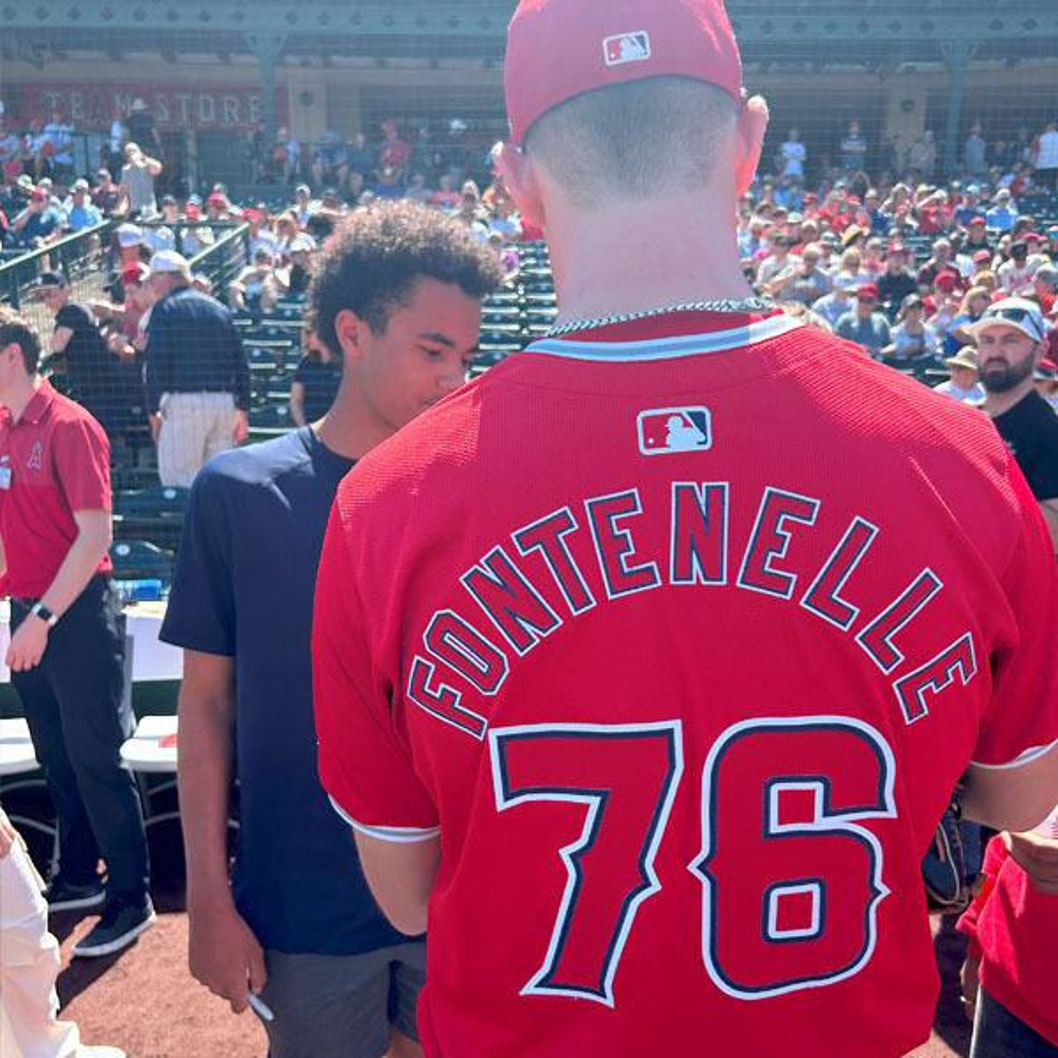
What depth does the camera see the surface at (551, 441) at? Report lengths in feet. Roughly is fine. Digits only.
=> 5
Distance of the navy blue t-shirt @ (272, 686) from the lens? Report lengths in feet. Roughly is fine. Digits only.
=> 6
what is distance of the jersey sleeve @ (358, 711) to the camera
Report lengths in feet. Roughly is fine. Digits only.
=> 5
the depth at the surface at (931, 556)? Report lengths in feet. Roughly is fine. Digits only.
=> 5
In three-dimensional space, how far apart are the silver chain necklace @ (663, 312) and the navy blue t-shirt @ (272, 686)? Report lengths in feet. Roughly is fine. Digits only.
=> 2
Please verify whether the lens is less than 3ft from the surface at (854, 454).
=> no
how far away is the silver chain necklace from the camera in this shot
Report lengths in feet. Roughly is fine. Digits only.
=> 5
